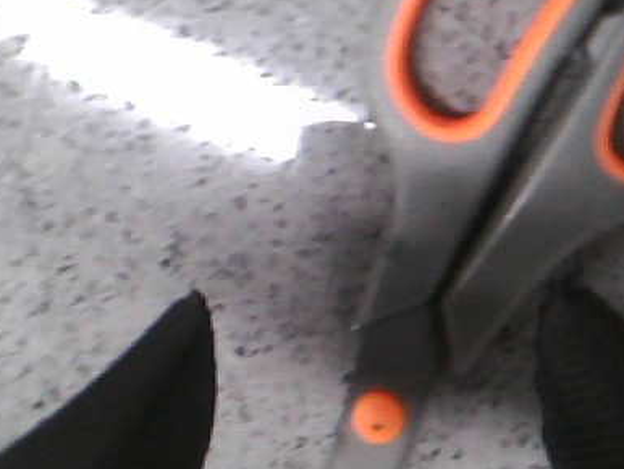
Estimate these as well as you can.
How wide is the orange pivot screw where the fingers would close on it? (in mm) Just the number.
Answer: 11
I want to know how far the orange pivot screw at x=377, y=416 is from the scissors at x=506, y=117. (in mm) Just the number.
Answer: 60
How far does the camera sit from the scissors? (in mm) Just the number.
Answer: 136
